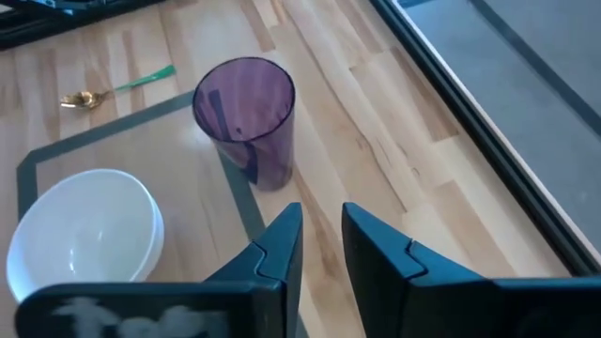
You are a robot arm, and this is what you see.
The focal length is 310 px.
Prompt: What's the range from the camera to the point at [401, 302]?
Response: about 6 cm

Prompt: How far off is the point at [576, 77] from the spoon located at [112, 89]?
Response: about 192 cm

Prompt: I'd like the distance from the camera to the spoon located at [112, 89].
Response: about 48 cm

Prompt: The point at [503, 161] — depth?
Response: about 37 cm

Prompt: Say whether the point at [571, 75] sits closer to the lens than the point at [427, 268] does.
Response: no

